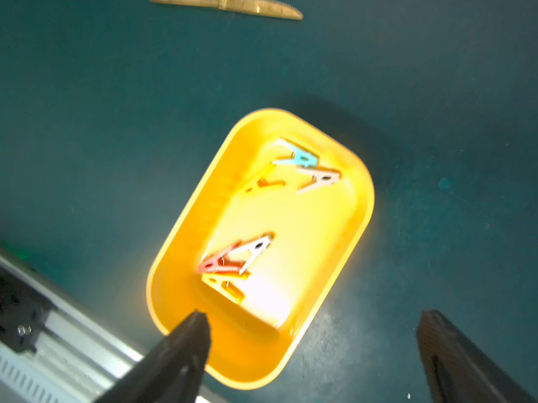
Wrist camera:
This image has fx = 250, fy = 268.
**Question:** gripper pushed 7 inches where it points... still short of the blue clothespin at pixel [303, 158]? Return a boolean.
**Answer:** True

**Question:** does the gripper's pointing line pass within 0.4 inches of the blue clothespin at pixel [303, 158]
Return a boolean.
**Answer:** False

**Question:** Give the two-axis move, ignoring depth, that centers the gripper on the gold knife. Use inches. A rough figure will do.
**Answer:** Left: 5 inches, up: 6 inches.

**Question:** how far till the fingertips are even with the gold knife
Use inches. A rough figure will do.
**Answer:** 14 inches.

